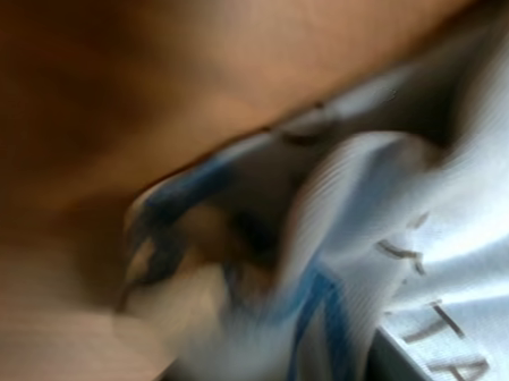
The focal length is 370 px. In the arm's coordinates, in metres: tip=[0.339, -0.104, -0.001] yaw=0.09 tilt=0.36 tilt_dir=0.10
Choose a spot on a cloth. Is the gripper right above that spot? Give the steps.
Cloth: at (431, 216)
Spot straight below the gripper: (283, 300)
Error right in the picture ~ 0.044 m
Error up in the picture ~ 0.020 m
Picture right, in the arm's axes = (cos(yaw), sin(yaw)) = (cos(0.09), sin(0.09)) = (0.996, 0.090)
Picture up, in the arm's axes = (-sin(yaw), cos(yaw)) = (-0.090, 0.996)
Move = error right * picture right + error up * picture up = 0.044 * (0.996, 0.090) + 0.020 * (-0.090, 0.996) = (0.042, 0.024) m
New position = tip + move = (0.339, -0.104) + (0.042, 0.024) = (0.381, -0.080) m
Distance to move = sqrt(0.042**2 + 0.024**2) = 0.048 m
Lined up (within 0.02 m)? 0.048 >= 0.02, so no
